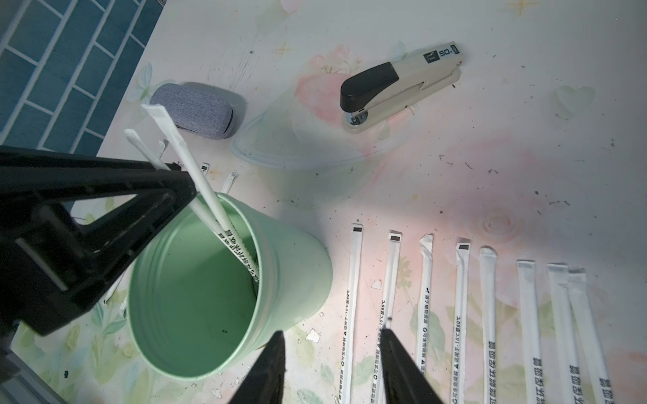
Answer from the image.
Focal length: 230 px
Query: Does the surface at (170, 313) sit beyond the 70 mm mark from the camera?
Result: Yes
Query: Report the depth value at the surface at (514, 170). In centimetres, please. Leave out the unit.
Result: 25.2
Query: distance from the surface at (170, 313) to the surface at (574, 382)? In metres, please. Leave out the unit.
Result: 0.349
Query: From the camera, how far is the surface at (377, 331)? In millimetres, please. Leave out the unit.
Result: 252
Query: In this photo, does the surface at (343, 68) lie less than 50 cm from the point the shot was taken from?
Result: Yes
